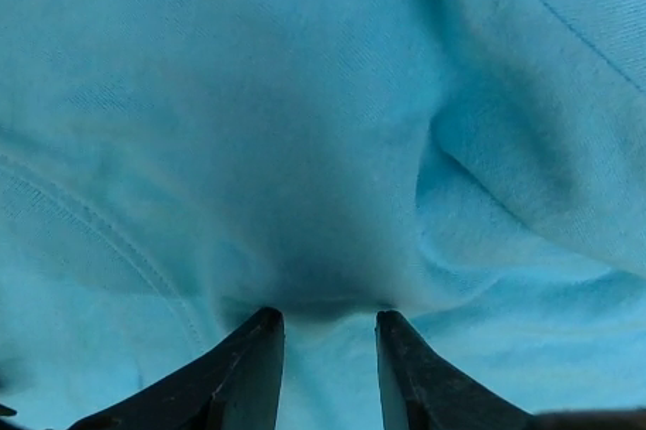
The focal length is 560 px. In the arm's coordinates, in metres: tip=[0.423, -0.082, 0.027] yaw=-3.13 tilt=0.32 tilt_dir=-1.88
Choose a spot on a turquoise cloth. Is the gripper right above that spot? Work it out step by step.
Turquoise cloth: at (174, 122)
Going straight down, the gripper lands at: (326, 304)
Gap right in the picture ≈ -0.032 m
Gap up in the picture ≈ 0.053 m
Picture right, in the arm's axes = (cos(yaw), sin(yaw)) = (cos(-3.13), sin(-3.13)) = (-1.000, -0.012)
Picture up, in the arm's axes = (-sin(yaw), cos(yaw)) = (0.012, -1.000)
Move = gap right × picture right + gap up × picture up = -0.032 × (-1.000, -0.012) + 0.053 × (0.012, -1.000) = (0.033, -0.053) m
Target = tip + move = (0.423, -0.082) + (0.033, -0.053) = (0.456, -0.135) m
Distance to move = √(0.033² + (-0.053)²) = 0.062 m
Lined up (within 0.02 m)? 0.062 ≥ 0.02, so no
